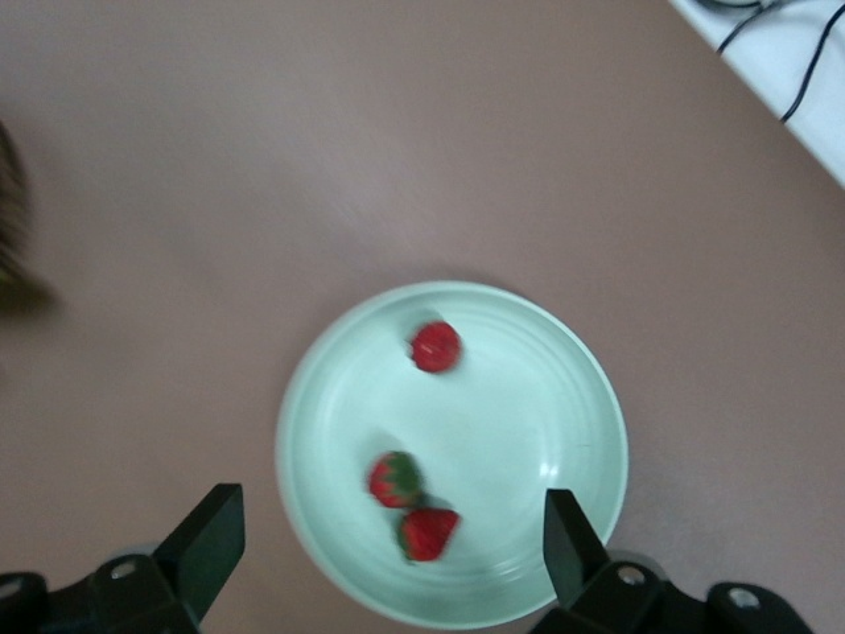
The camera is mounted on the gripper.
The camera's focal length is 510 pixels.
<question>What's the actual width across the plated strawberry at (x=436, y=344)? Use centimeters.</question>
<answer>2.8</answer>
